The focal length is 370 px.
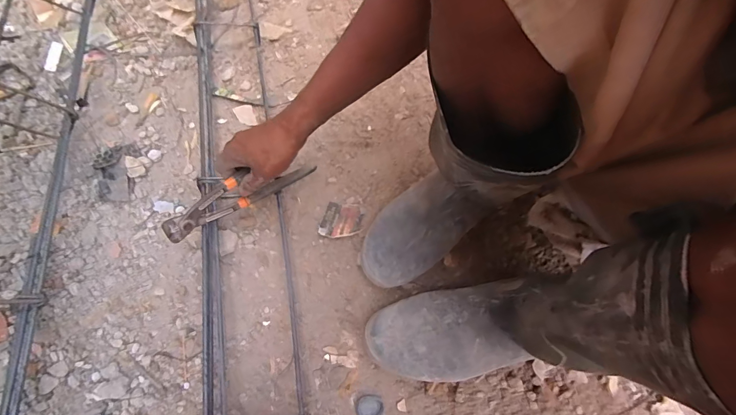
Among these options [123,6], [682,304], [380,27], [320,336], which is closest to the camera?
[682,304]

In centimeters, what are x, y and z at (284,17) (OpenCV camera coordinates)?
(-17.8, -40.3, 78.1)

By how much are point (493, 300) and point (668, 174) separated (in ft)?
0.746

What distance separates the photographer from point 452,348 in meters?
0.451

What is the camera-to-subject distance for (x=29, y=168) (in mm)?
555

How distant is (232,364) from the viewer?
1.516 feet

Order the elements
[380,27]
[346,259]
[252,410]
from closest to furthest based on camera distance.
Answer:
1. [380,27]
2. [252,410]
3. [346,259]

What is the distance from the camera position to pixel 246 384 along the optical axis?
0.453 metres

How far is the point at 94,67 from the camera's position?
2.154 feet

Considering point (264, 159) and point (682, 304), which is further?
point (264, 159)

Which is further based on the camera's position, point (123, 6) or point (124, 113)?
point (123, 6)

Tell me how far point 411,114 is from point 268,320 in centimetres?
43.1

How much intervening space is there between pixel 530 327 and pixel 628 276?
11.8 cm

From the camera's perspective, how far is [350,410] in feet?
1.487

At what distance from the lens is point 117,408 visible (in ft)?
1.387

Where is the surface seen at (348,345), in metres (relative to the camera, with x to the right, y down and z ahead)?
(-0.027, 0.186, 0.489)

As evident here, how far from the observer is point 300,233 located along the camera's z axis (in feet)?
1.826

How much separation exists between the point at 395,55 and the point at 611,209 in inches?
10.44

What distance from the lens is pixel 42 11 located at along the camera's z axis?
2.371 feet

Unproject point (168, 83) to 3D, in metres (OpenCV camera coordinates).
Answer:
(-0.369, -0.228, 0.673)

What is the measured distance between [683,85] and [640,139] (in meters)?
0.045

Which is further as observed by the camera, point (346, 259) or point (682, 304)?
point (346, 259)

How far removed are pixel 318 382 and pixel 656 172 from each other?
1.363 feet
